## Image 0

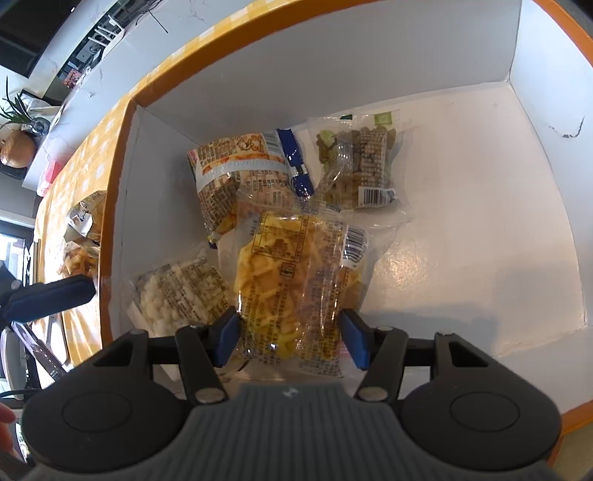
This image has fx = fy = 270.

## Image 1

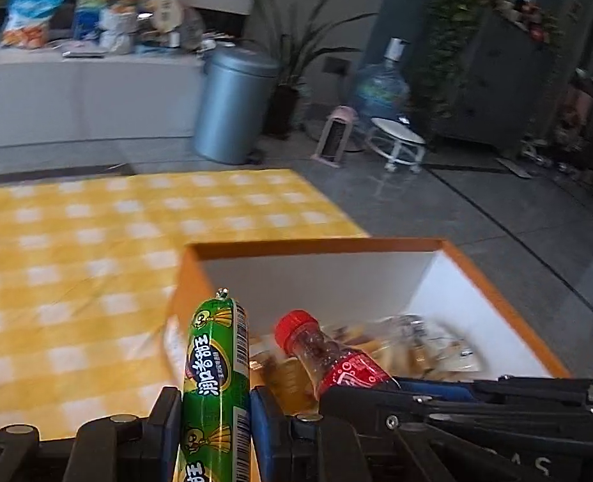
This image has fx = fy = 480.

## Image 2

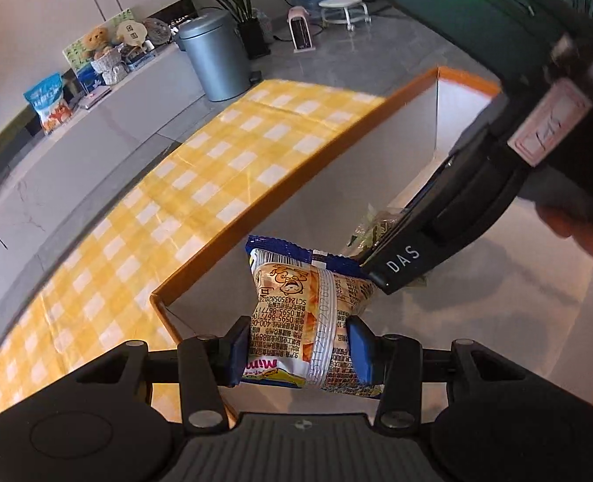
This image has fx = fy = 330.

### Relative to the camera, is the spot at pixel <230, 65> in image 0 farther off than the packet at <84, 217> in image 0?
Nope.

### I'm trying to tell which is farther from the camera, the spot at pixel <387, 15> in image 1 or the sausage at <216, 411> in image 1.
The spot at pixel <387, 15> in image 1.

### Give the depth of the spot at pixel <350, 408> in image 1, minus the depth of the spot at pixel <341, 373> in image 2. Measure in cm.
4.8 cm.

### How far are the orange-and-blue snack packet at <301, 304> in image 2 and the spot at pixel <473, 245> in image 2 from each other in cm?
17.9 cm.

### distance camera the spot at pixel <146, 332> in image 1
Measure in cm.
40.6 cm.

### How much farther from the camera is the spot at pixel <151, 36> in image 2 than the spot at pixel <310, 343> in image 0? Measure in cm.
111.4 cm.

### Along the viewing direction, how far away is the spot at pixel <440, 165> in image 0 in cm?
17.6 cm.

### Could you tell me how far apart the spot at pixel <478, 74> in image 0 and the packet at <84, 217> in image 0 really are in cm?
42.0 cm.

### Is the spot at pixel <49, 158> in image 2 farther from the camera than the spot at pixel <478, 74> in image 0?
Yep.

